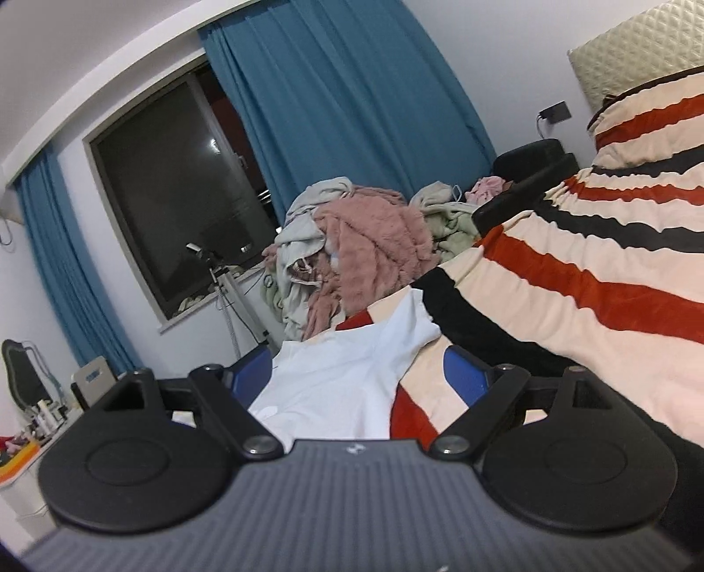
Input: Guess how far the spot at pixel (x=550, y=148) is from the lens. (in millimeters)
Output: I'd say 1340 mm.
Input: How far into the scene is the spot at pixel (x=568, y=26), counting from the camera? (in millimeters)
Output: I'd say 846 mm.
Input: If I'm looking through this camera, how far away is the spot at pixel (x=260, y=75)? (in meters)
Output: 1.642 m, roughly.
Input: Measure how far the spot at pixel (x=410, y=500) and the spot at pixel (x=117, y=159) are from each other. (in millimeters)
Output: Roughly 2422 mm.
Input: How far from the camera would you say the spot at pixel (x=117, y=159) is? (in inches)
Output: 65.8 in or so.
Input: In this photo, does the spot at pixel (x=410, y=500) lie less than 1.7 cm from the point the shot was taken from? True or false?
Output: False.
